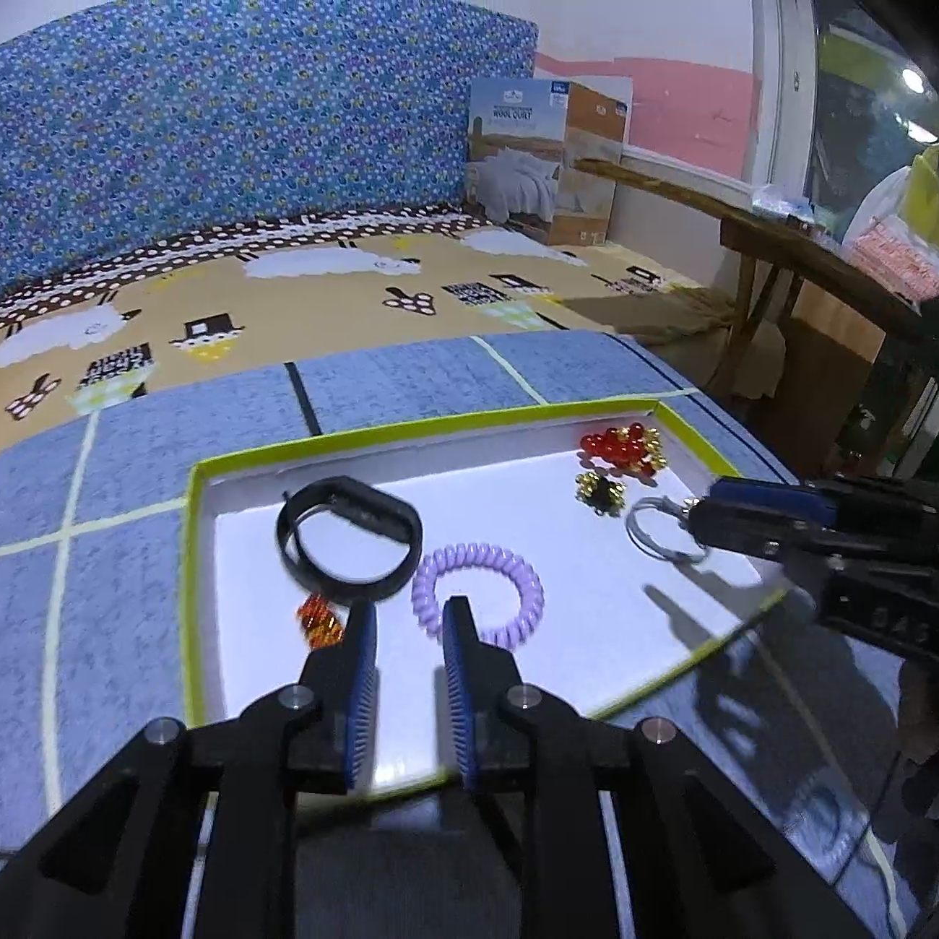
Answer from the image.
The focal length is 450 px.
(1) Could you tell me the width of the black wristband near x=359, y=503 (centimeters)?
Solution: 6.2 centimeters
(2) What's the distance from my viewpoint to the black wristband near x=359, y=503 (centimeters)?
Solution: 19.7 centimeters
